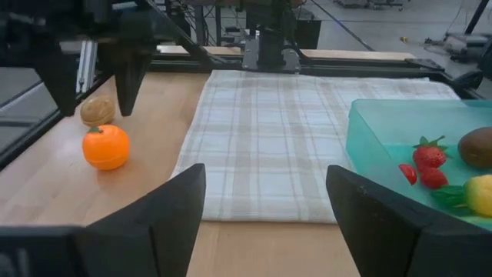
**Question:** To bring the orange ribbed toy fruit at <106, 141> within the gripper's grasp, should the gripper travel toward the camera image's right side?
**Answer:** No

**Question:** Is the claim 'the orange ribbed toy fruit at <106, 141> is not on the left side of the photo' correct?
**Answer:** No

